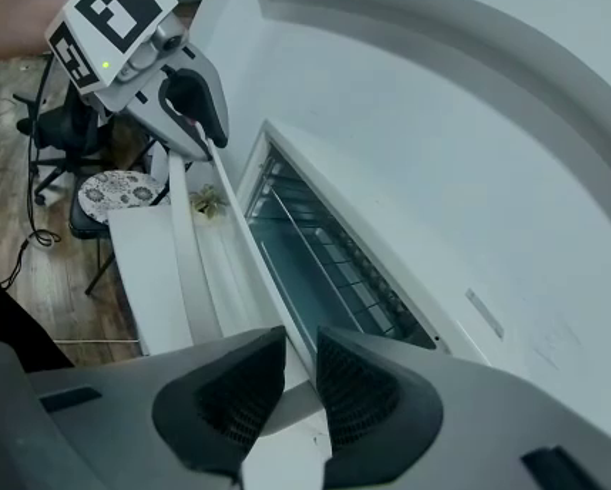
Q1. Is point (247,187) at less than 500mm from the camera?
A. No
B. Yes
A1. B

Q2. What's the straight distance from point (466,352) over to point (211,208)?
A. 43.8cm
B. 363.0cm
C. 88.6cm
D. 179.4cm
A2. A

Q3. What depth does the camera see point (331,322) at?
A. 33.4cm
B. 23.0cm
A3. A

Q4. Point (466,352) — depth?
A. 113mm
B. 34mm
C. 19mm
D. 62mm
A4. A

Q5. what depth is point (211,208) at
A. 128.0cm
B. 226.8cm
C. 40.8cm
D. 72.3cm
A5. C

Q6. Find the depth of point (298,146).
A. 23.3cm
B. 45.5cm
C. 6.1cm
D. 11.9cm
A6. A

